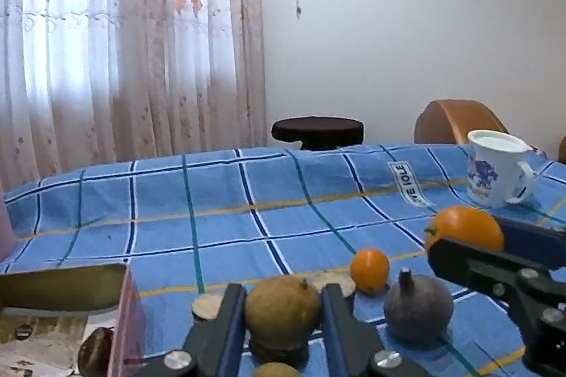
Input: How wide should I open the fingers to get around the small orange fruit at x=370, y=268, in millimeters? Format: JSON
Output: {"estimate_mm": 34}
